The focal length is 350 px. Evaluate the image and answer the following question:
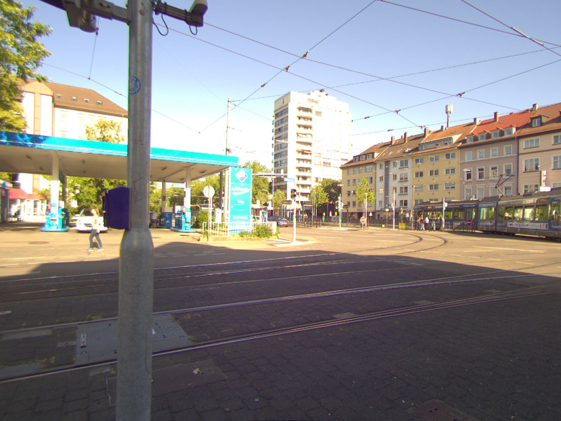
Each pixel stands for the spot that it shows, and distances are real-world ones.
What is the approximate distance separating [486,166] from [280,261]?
6060 cm

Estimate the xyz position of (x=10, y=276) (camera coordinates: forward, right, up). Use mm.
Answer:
(7068, -5441, -1282)

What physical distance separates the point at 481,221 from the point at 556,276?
2928 centimetres

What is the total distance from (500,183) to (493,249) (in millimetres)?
50845

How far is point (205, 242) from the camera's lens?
16.4 meters

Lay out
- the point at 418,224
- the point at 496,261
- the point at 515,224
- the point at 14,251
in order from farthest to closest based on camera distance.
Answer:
1. the point at 418,224
2. the point at 515,224
3. the point at 14,251
4. the point at 496,261

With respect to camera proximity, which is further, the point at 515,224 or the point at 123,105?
the point at 515,224

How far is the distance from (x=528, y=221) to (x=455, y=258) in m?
18.9

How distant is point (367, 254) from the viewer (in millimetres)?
11771

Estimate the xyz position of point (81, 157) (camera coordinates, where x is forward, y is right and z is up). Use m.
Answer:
(23.11, -13.12, 3.38)

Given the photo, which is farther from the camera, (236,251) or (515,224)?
(515,224)

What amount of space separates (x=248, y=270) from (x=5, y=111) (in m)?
51.7

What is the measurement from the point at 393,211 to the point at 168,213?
57575 mm

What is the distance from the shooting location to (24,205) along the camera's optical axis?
152 ft

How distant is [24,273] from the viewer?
744cm

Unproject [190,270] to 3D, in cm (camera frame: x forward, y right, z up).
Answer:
(805, -208, -134)

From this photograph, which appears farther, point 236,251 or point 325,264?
point 236,251

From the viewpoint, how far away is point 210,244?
1580 cm

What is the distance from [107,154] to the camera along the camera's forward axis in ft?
71.2

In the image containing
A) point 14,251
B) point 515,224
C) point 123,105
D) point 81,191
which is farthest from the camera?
point 81,191

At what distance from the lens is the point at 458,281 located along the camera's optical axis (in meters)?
7.22

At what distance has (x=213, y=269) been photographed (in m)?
8.32

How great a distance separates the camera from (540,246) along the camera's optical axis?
15.7m
